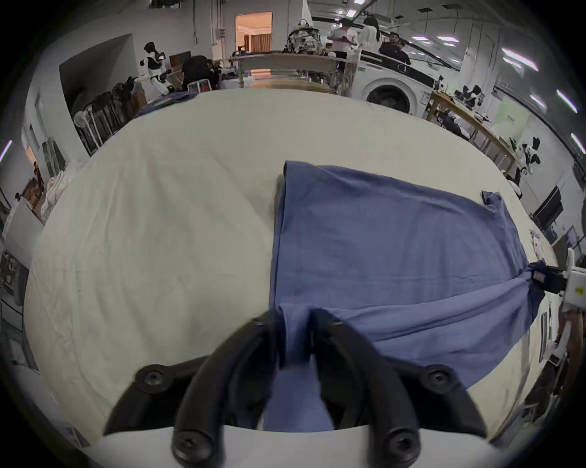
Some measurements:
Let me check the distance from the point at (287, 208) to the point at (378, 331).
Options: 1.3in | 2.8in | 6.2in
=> 6.2in
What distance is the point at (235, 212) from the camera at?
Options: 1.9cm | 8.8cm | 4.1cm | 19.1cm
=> 19.1cm
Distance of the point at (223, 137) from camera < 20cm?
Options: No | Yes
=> No
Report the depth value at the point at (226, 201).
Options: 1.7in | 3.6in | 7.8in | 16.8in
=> 7.8in
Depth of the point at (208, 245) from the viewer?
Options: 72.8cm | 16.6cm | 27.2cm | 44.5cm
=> 16.6cm
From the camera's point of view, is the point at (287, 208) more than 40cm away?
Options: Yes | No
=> No
